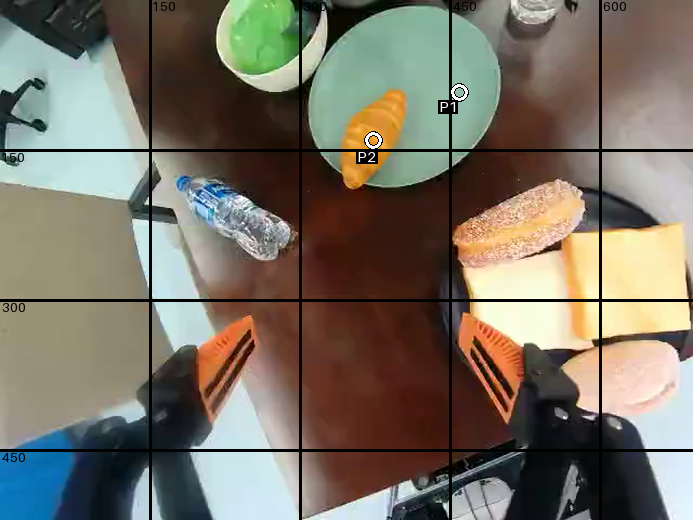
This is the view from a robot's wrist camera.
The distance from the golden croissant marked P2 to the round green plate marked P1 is 14.0 cm.
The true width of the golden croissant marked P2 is 6.4 cm.
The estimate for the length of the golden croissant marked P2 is 13.1 cm.
